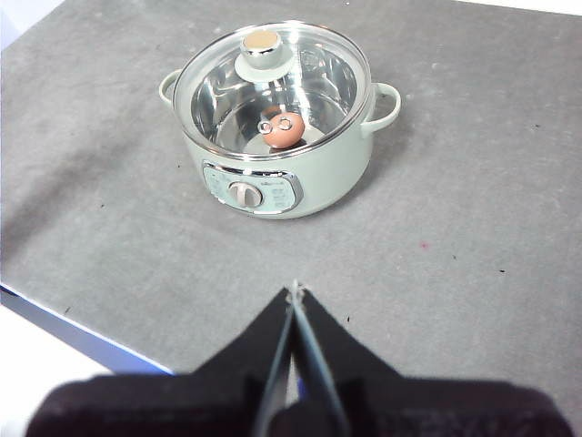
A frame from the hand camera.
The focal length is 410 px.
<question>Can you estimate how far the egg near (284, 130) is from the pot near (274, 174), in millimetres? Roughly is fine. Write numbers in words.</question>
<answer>one hundred seven millimetres</answer>
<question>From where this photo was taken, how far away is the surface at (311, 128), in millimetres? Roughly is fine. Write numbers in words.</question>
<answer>five hundred ninety-three millimetres</answer>
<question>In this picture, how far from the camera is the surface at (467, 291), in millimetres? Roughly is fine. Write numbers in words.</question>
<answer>four hundred sixty-four millimetres</answer>
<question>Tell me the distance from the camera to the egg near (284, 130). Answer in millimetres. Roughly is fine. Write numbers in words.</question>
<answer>five hundred twenty-nine millimetres</answer>
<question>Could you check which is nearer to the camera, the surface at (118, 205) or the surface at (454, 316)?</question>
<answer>the surface at (454, 316)</answer>
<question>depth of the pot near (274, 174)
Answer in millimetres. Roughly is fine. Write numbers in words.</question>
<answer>four hundred forty-five millimetres</answer>
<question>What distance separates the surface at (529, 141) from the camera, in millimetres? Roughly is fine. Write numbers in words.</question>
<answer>five hundred sixty-five millimetres</answer>
